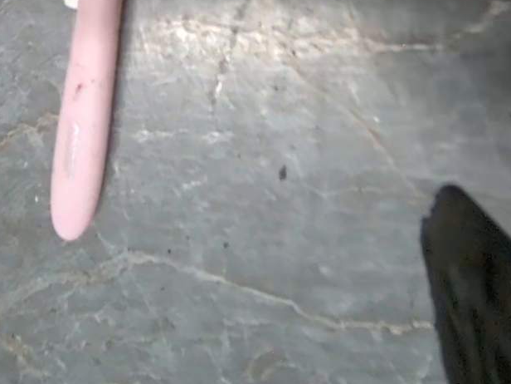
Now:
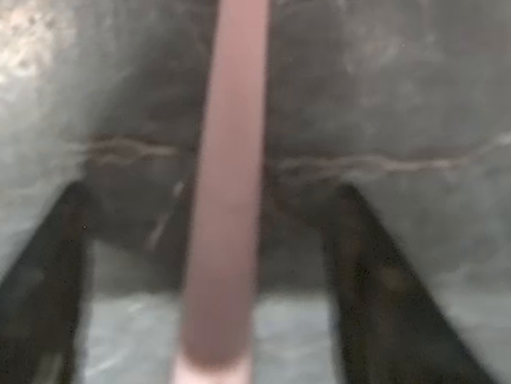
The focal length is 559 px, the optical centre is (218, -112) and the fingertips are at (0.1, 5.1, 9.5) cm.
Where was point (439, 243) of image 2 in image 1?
[431, 115]
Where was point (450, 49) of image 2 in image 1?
out of view
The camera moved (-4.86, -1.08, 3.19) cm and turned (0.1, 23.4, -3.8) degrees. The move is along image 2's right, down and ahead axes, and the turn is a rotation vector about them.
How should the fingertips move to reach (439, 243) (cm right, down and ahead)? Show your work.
In image 1: (431, 115)
Lens distortion: small
Without the rotation = (431, 115) rotated by (-0.1, -23.4, 3.8) degrees = (179, 108)
Parallax in x = 179 − 439 = -260 px
Pixels from centre = 179 − 218 = -39 px
Depth = (focal length × move right − pixels from centre × move ahead) / parallax = (559 × (-4.86) − (-39) × 3.19) / (-260) = (-2716.74 − (-124.41)) / (-260) = -2592.33 / (-260) = 10.0 cm
Right of the camera ≈ 4.0 cm
Down from the camera ≈ 5.9 cm
Offset = (right, down, depth) − fingertips = (4.0, 5.9, 10.0) − (0.1, 5.1, 9.5) = (3.9, 0.8, 0.5) cm
Would the fingertips close on that exact spot? maybe
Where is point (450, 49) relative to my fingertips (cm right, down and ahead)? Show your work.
In image 1: out of view, so can't triangulate
Depth by eye ≈ 9.3 cm
Right of the camera ≈ 3.9 cm
Down from the camera ≈ 2.5 cm
Offset = (right, down, depth) − fingertips = (3.9, 2.5, 9.3) − (0.1, 5.1, 9.5) = (3.8, -2.6, -0.2) cm
Would the fingertips close on that exact spot? no
